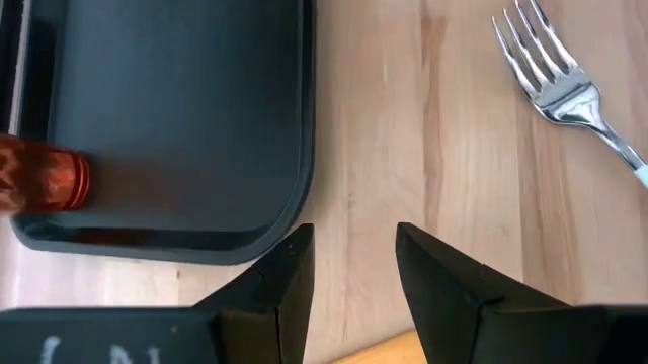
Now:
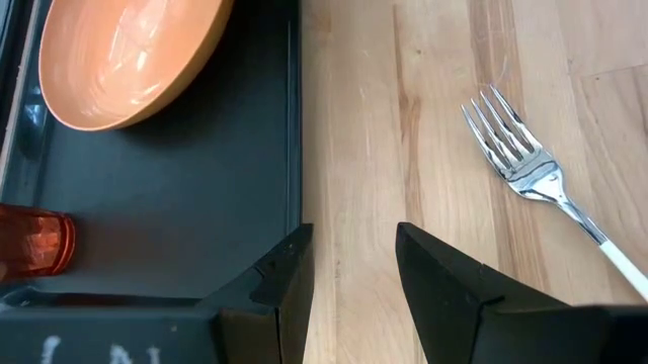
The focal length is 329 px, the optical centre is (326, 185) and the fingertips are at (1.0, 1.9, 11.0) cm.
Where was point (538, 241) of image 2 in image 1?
[565, 169]
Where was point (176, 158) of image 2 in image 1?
[185, 87]
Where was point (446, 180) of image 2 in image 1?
[468, 107]
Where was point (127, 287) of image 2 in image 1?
[141, 221]
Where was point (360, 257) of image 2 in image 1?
[374, 188]
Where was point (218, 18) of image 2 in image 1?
out of view
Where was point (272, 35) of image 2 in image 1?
out of view
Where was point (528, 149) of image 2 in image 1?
[562, 69]
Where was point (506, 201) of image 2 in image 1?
[533, 127]
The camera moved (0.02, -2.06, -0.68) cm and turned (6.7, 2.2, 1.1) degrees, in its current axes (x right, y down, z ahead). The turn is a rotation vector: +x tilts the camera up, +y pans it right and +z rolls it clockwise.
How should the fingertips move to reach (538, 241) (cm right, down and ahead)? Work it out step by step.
Match in image 1: (565, 169)
Lens distortion: small
With the camera's turn undone = (565, 169) rotated by (-6.7, -2.2, -1.1) degrees = (546, 203)
Parallax in y = 203 - 241 = -38 px
Pixels from centre = 203 - 185 = 18 px
Depth = (focal length * move down - pixels from centre * move ahead) / parallax = (329 * (-2.06) - 18 * (-0.68)) / (-38) = (-677.74 - (-12.24)) / (-38) = -665.5 / (-38) = 17.5 cm
Right of the camera = (x - centre x) * depth / focal length = (538 - 326) * 17.5 / 329 = 11.3 cm
Down from the camera = (y - centre y) * depth / focal length = (241 - 185) * 17.5 / 329 = 3.0 cm
From the fingertips = (right, down, depth) - fingertips = (11.3, 3.0, 17.5) - (1.0, 1.9, 11.0) = (10.3, 1.1, 6.5) cm
Would closing now pinch that exact spot? no
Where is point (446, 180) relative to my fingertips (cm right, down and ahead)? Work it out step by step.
Match in image 1: (468, 107)
Lens distortion: small
With the camera's turn undone = (468, 107) rotated by (-6.7, -2.2, -1.1) degrees = (449, 145)
Parallax in y = 145 - 180 = -35 px
Pixels from centre = 145 - 185 = -40 px
Depth = (focal length * move down - pixels from centre * move ahead) / parallax = (329 * (-2.06) - (-40) * (-0.68)) / (-35) = (-677.74 - 27.2) / (-35) = -704.94 / (-35) = 20.1 cm
Right of the camera = (x - centre x) * depth / focal length = (446 - 326) * 20.1 / 329 = 7.3 cm
Down from the camera = (y - centre y) * depth / focal length = (180 - 185) * 20.1 / 329 = -0.3 cm
From the fingertips = (right, down, depth) - fingertips = (7.3, -0.3, 20.1) - (1.0, 1.9, 11.0) = (6.3, -2.2, 9.1) cm
Would closing now pinch that exact spot? no
